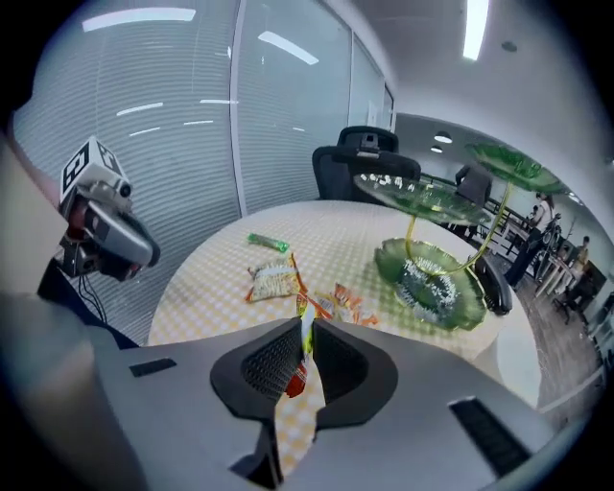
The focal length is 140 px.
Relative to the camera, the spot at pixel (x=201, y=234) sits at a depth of 0.60 metres.
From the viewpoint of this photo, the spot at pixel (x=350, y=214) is 0.57 metres away.
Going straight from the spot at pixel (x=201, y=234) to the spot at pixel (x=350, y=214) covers 0.68 metres.
